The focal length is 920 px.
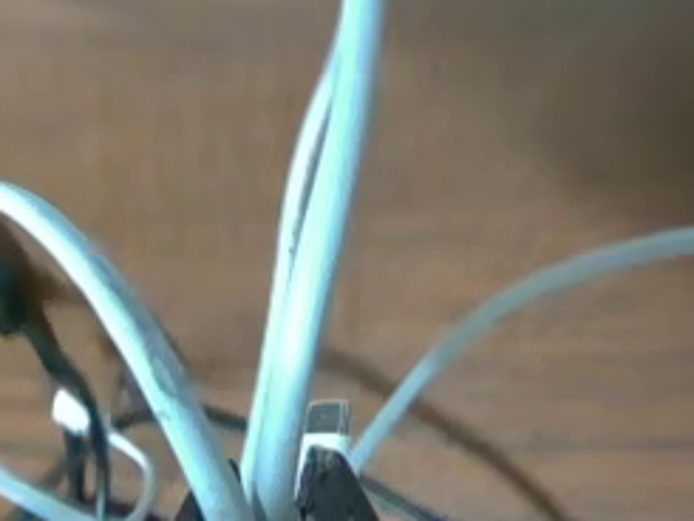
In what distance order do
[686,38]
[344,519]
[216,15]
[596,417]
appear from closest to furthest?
[344,519]
[596,417]
[686,38]
[216,15]

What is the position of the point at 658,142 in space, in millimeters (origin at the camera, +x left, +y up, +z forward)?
(-104, 40, 318)

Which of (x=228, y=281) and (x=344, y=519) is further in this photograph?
(x=228, y=281)

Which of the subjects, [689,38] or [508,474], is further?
[689,38]

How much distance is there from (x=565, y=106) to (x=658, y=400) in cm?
10.3

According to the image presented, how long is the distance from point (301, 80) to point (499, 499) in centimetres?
16.4

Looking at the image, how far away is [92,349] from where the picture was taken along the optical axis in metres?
0.337

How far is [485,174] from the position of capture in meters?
0.326

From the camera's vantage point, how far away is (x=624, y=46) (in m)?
0.327

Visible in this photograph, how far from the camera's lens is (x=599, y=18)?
33.1 centimetres

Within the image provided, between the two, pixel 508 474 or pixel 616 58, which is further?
pixel 616 58

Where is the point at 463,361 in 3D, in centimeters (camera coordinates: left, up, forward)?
(-3.8, -3.3, 31.3)

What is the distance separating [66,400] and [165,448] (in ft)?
0.143

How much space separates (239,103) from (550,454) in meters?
0.168

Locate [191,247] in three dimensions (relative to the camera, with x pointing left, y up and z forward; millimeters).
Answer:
(58, 5, 339)

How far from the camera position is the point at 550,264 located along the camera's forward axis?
1.033ft

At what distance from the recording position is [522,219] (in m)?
0.320

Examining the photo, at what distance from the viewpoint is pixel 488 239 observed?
0.321m

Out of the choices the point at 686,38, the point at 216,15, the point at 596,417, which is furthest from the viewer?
the point at 216,15

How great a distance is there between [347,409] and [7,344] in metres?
0.134

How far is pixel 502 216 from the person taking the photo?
32.2cm

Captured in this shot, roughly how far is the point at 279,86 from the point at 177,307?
92 mm

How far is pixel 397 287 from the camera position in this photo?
0.322 meters
